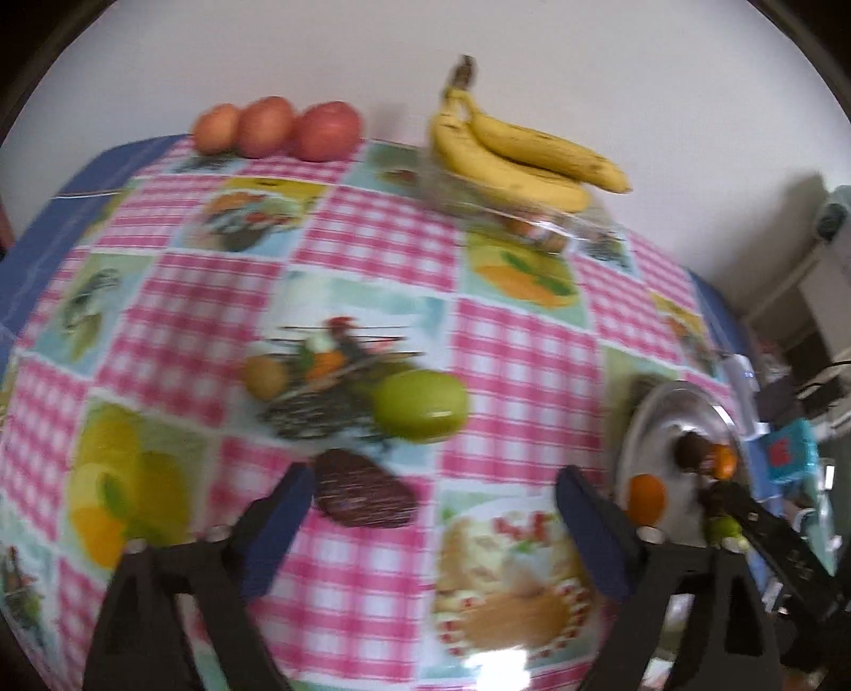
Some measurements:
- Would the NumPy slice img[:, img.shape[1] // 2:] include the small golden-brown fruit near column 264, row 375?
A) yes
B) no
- B)
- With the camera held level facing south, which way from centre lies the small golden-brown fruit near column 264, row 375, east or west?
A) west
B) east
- B)
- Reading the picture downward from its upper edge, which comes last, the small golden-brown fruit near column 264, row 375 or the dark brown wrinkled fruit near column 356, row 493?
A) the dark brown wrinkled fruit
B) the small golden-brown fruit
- A)
